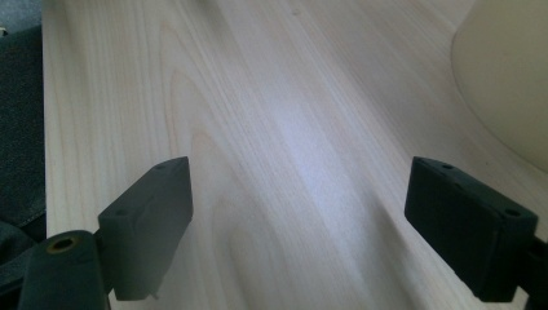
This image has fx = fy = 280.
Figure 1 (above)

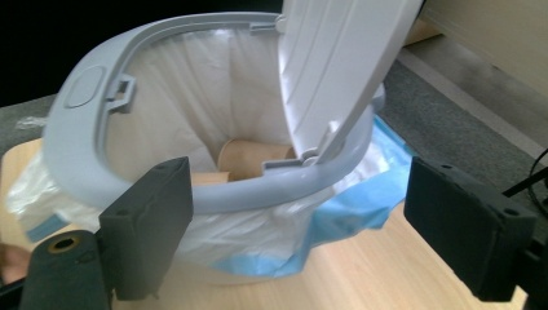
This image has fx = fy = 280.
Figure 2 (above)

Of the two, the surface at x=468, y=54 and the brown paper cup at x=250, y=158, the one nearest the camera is the brown paper cup at x=250, y=158.
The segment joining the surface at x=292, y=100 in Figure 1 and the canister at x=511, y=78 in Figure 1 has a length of 0.093m.
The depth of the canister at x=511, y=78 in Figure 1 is 0.116m.
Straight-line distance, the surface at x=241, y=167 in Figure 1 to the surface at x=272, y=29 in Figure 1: 0.092m.
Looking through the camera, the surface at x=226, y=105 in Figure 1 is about 0.144m away.
